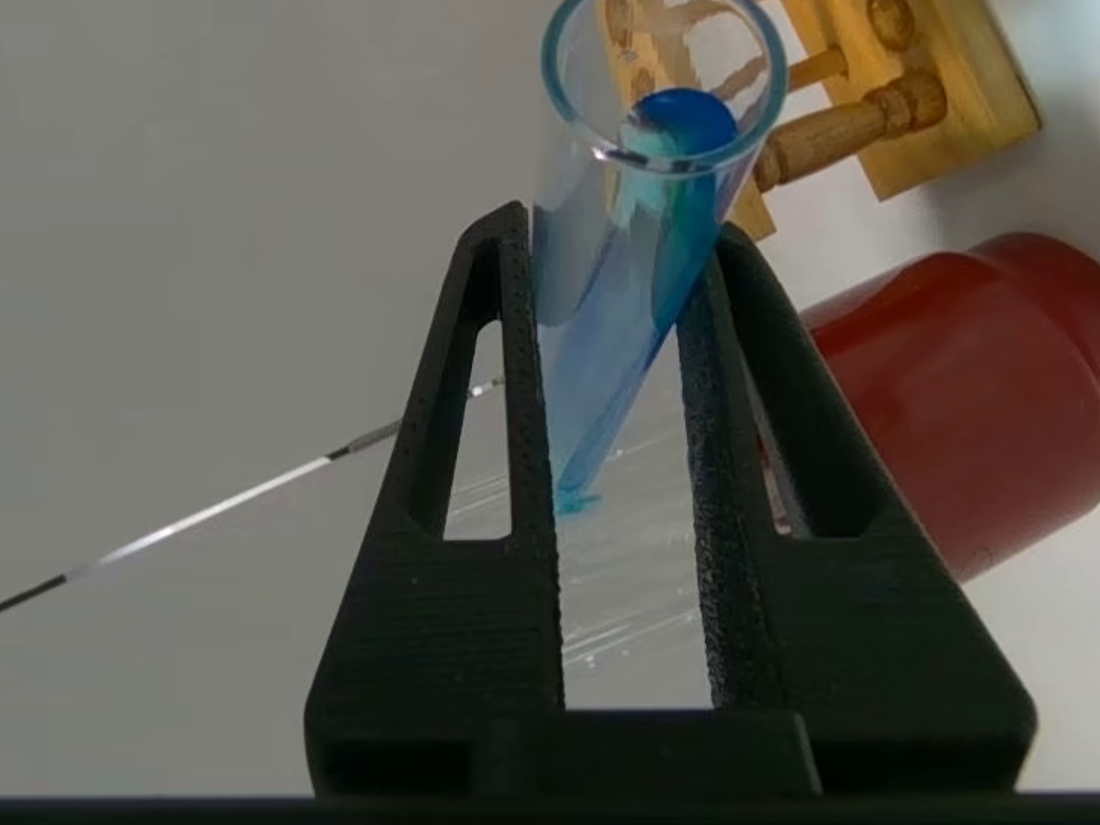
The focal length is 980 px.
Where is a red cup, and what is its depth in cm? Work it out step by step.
Pixel: (993, 353)
Opposite edges: (937, 254), (1085, 512)
Size in the image = sqrt((1085 - 937)^2 + (512 - 254)^2) = 297 px
Physical size: about 7.2 cm
Distance from the camera = focal length * physical size / size in the image = 980 * 7.2 / 297 = 23.8 cm
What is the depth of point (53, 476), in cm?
40.6
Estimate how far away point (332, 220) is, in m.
0.438
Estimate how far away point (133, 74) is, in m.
0.434
